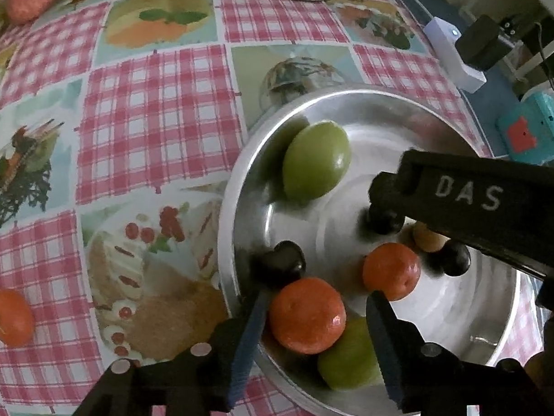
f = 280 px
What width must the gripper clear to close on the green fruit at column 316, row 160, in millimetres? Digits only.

42

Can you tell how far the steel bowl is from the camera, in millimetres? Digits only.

196

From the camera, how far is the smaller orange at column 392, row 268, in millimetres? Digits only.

156

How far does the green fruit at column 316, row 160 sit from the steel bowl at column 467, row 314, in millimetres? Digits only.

173

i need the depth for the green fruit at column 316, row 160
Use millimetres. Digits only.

156

